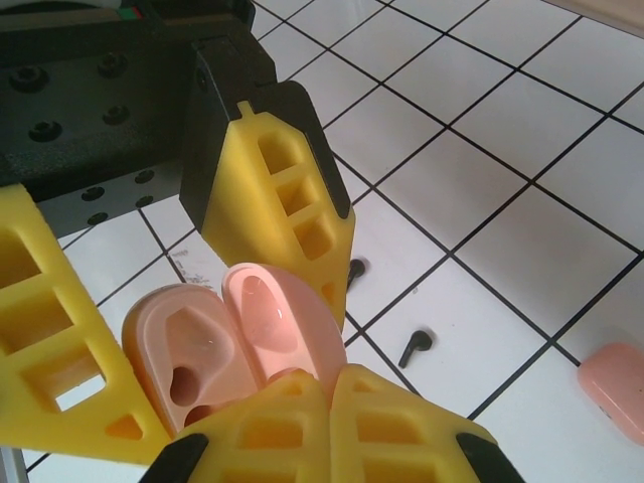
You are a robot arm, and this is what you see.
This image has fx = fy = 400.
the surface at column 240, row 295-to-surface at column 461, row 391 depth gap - 19.9 centimetres.
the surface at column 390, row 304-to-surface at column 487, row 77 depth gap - 8.4 centimetres.
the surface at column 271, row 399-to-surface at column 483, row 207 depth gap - 27.6 centimetres.
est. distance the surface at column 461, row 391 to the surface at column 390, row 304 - 8.5 centimetres.
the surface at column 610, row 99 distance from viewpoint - 36.8 centimetres.
